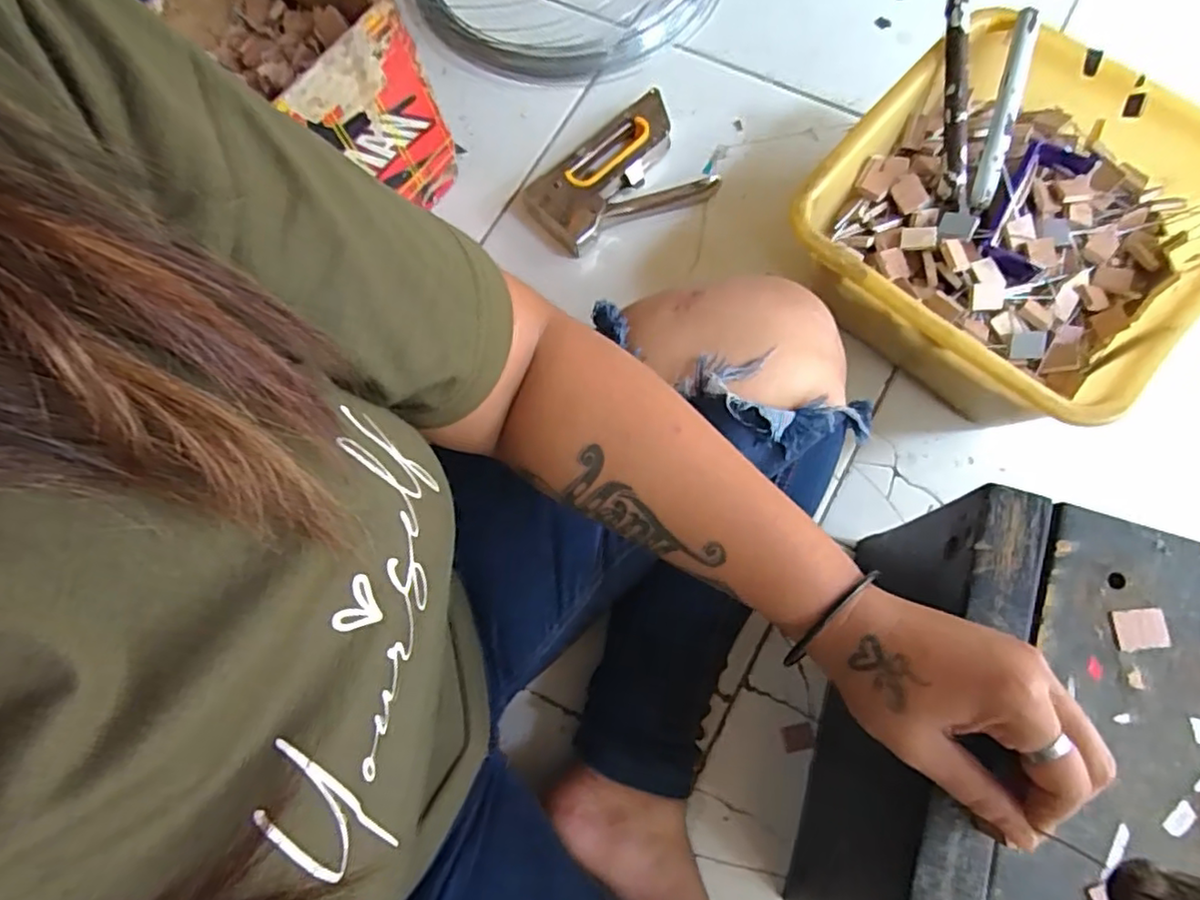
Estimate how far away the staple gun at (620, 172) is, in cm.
59.7
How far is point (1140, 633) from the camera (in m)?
0.300
